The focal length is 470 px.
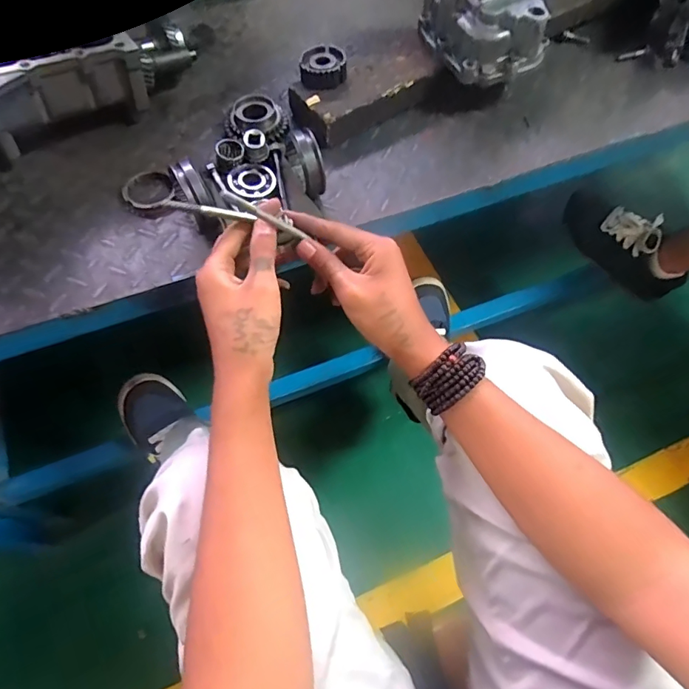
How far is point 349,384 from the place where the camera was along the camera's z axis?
3.031ft

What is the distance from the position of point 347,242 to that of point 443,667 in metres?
0.469

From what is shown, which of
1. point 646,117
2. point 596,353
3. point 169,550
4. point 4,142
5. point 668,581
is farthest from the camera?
point 596,353

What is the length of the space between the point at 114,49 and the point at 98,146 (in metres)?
0.115

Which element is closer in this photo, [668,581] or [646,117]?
[668,581]

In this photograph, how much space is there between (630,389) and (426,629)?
1051 mm

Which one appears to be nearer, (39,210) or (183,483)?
(183,483)

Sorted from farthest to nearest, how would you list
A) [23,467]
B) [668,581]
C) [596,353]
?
[596,353] > [23,467] > [668,581]

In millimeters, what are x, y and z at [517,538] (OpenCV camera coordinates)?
(151, 170, 413)

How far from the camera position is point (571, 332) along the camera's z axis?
1.385 m

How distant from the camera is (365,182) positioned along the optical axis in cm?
56.6

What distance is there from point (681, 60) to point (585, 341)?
0.839 m

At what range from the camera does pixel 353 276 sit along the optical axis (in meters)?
0.410

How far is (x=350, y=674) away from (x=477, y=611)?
14.3 centimetres

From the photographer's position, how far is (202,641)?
0.307m

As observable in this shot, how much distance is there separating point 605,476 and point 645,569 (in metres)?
0.068

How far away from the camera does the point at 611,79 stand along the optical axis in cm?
66.7

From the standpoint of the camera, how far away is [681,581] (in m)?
0.318

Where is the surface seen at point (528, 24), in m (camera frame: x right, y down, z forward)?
(0.209, -0.363, 0.535)

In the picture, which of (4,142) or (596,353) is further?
(596,353)

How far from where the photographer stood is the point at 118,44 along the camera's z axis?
0.515 metres

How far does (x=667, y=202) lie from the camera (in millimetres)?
1321

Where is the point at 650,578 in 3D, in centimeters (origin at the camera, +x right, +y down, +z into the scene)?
(20.7, 15.9, 32.1)
